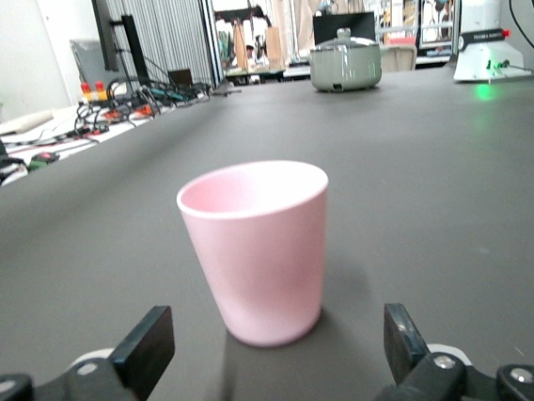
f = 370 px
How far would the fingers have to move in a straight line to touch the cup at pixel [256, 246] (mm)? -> around 40 mm
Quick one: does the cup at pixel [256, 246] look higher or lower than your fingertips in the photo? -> higher
